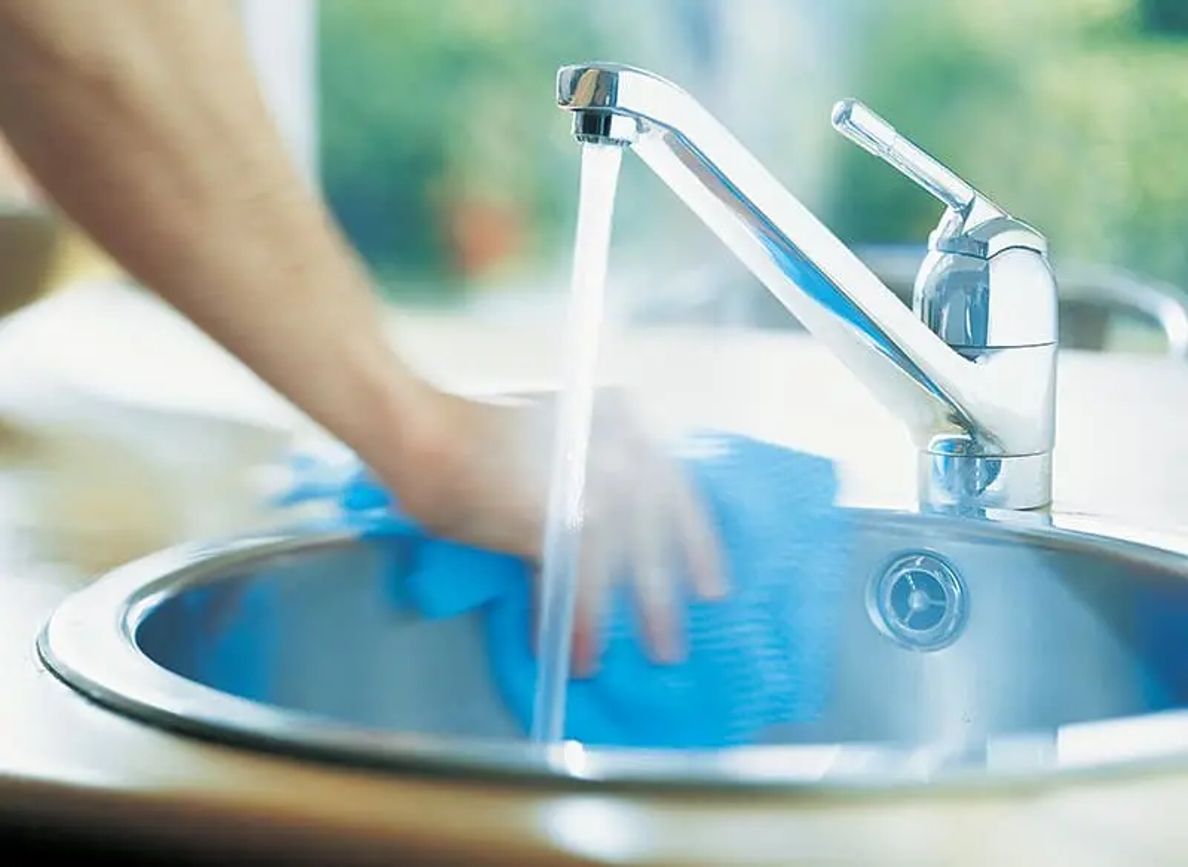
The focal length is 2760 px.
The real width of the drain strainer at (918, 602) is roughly 5 cm.
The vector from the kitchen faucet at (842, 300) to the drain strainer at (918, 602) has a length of 18 cm.
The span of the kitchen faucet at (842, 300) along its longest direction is 29 cm.
